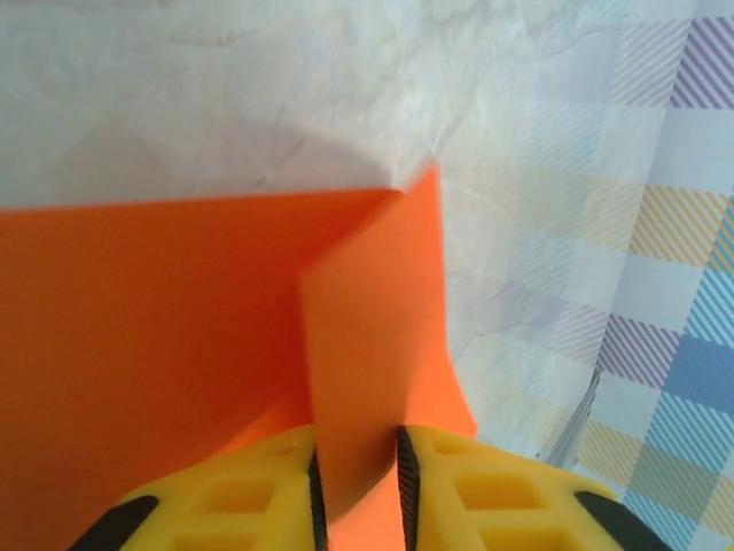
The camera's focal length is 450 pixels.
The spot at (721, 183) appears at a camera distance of 19.7 in.
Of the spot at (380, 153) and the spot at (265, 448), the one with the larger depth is the spot at (380, 153).
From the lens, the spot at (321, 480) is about 2.9 in away.
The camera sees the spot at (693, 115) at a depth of 19.7 in.
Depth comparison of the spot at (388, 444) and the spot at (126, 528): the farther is the spot at (388, 444).
